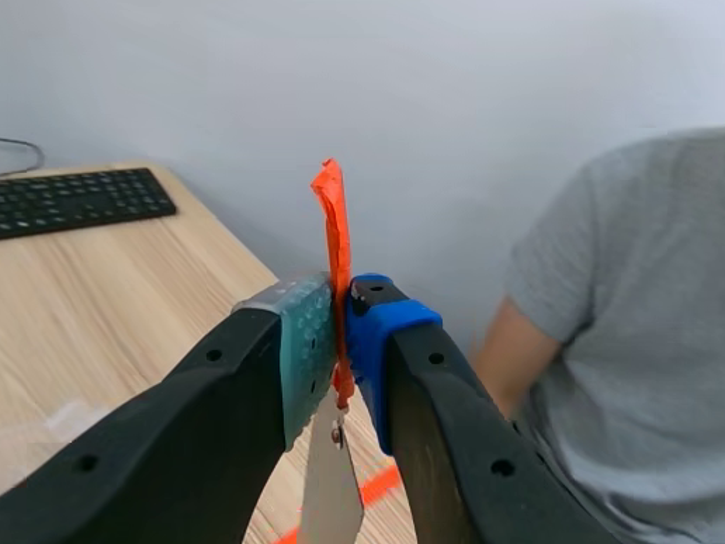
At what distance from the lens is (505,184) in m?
0.912

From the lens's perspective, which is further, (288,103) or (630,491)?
(288,103)

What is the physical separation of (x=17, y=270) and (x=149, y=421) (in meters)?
0.674

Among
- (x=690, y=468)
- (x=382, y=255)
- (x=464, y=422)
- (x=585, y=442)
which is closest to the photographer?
(x=464, y=422)

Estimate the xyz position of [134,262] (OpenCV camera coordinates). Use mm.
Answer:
(-282, -12, 697)

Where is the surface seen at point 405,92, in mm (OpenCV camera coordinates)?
(66, -273, 838)

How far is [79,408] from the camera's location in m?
0.418

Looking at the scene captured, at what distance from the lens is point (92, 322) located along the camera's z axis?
60.1 centimetres

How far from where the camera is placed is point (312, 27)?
0.794m

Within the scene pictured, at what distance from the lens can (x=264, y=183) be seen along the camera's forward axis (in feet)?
3.036

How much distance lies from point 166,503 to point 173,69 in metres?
0.867

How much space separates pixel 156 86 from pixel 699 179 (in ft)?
2.459

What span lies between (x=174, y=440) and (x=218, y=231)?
2.457ft

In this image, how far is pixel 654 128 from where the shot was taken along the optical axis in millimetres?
851

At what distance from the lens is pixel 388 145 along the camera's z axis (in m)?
0.884

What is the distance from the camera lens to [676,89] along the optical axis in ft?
2.683

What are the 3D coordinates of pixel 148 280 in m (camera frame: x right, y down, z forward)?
(-0.257, 0.010, 0.675)

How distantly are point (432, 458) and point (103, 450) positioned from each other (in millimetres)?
42

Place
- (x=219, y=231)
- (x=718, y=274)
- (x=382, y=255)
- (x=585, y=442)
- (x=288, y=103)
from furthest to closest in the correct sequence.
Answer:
(x=382, y=255)
(x=288, y=103)
(x=219, y=231)
(x=585, y=442)
(x=718, y=274)

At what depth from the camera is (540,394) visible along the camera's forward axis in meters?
0.762

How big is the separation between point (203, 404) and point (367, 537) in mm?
440

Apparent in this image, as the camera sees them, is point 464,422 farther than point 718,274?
No

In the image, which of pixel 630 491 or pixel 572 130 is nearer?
pixel 630 491
